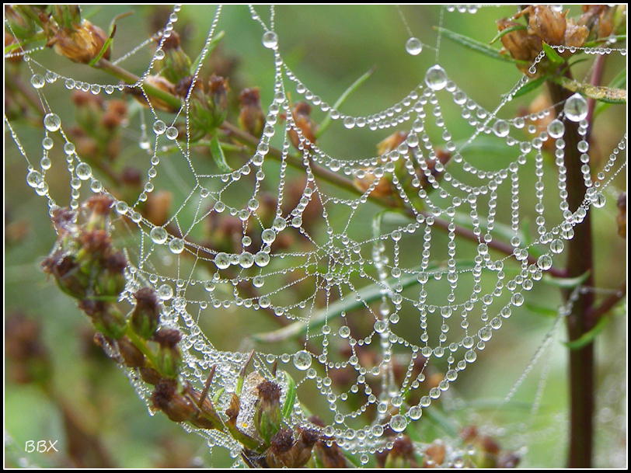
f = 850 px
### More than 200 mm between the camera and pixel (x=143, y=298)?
no

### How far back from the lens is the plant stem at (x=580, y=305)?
Roughly 144 mm from the viewpoint.

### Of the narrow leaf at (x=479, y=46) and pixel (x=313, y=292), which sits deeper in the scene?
That's pixel (x=313, y=292).

